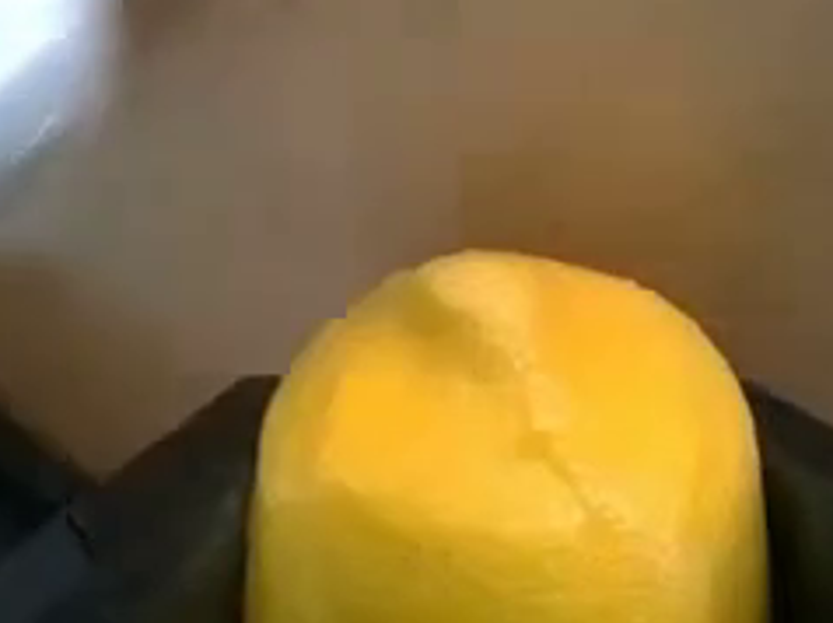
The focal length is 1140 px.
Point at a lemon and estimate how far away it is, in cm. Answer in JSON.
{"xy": [505, 575], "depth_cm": 7.5}
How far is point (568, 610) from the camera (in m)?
0.074
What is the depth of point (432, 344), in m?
0.084
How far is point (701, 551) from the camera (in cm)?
7.7
